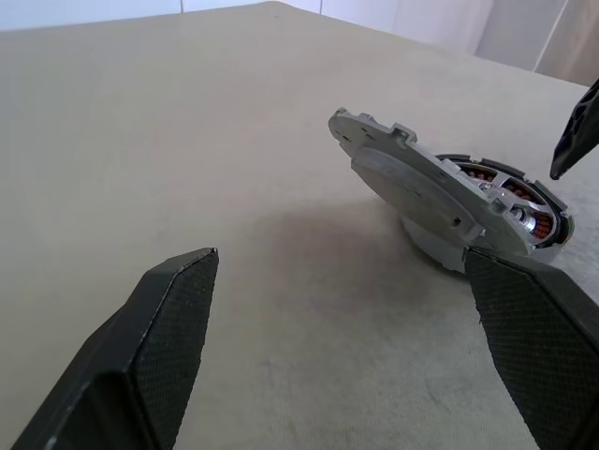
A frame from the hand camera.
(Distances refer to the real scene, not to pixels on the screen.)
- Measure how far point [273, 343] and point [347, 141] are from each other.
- Estimated: 107 millimetres.
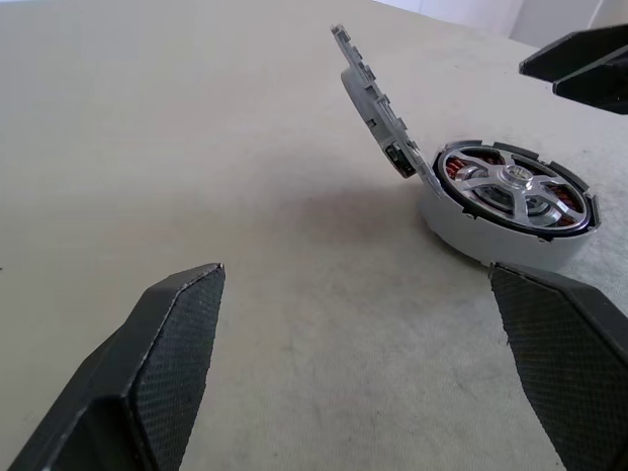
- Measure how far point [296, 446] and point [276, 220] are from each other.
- Estimated: 120 millimetres.
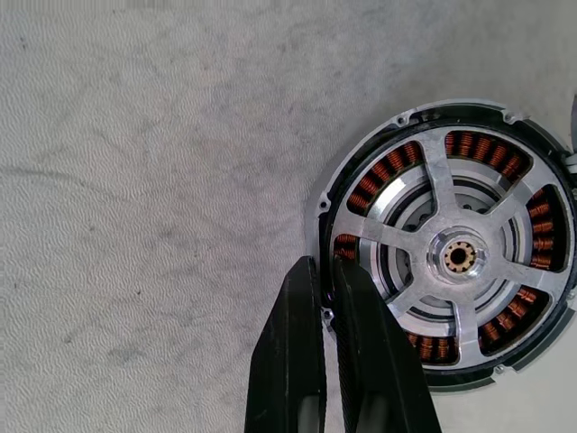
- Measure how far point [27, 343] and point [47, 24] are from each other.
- Estimated: 99 millimetres.
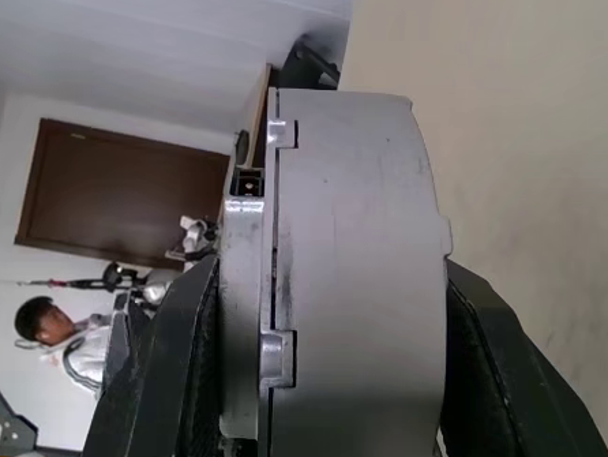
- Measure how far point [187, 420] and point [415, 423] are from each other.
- Estimated: 31 millimetres.
